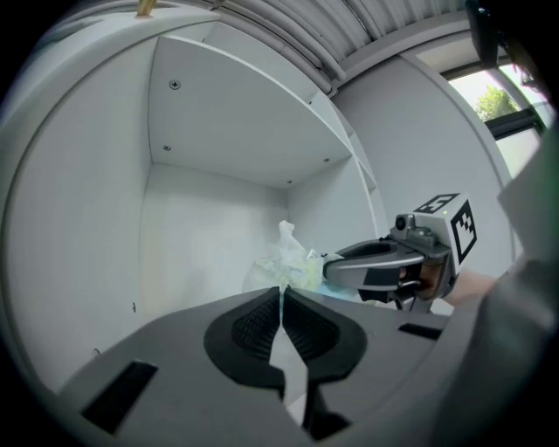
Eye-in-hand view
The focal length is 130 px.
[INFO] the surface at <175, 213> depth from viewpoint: 23.2cm
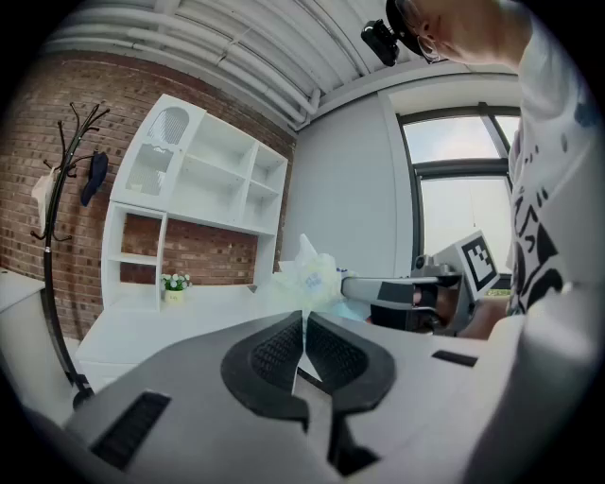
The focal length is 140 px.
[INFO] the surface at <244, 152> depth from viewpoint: 101.0cm
